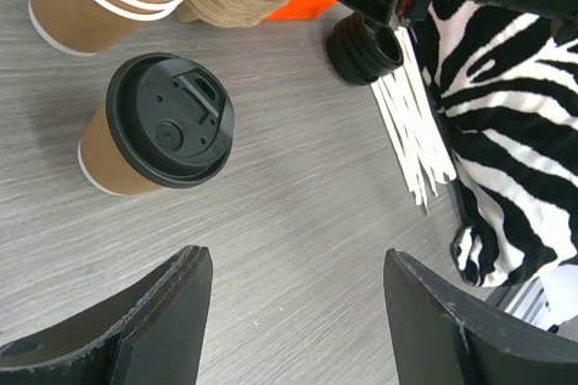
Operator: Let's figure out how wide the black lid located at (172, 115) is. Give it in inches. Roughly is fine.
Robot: around 3 in
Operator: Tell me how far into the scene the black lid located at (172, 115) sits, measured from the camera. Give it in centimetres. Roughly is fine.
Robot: around 30 cm
